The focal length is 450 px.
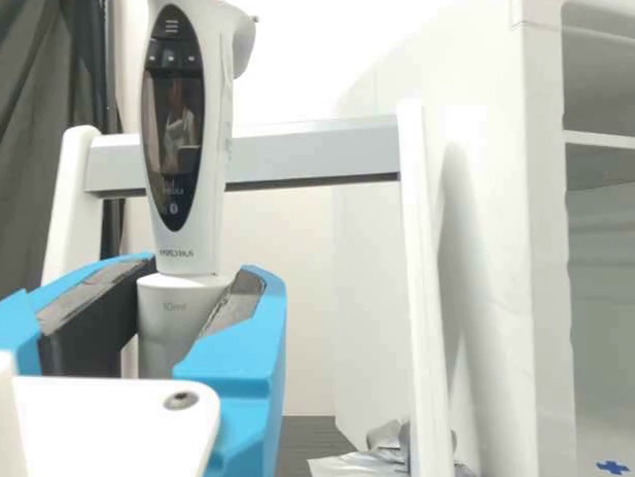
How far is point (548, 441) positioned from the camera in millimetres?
286

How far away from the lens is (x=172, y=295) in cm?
11.7

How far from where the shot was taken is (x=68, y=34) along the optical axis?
1075 mm

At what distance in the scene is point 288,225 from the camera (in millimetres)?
1094

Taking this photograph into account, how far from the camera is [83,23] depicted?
111.4 cm

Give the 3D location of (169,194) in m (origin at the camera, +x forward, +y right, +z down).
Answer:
(0.117, -0.038, -0.011)

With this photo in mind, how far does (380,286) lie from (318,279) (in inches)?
23.87

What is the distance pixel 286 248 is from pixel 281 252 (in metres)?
0.016

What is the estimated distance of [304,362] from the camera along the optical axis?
1.051 meters

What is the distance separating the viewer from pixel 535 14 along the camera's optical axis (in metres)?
0.293

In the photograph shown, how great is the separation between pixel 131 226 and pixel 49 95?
35.3cm

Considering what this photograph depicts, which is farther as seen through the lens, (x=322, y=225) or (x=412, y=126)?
(x=322, y=225)

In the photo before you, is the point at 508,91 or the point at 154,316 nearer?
the point at 154,316

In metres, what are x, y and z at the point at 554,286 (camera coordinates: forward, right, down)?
(0.290, 0.153, 0.031)

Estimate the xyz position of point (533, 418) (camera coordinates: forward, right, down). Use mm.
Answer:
(285, 137, 114)

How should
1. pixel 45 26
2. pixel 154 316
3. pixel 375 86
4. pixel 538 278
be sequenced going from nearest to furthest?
pixel 154 316 < pixel 538 278 < pixel 375 86 < pixel 45 26

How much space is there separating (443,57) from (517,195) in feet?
0.468

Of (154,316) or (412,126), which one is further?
(412,126)

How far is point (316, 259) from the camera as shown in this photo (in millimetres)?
1078

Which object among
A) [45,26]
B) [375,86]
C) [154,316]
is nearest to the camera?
[154,316]

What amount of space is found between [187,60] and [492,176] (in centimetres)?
25.7

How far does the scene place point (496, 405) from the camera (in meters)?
0.315

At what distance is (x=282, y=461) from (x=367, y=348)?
234mm
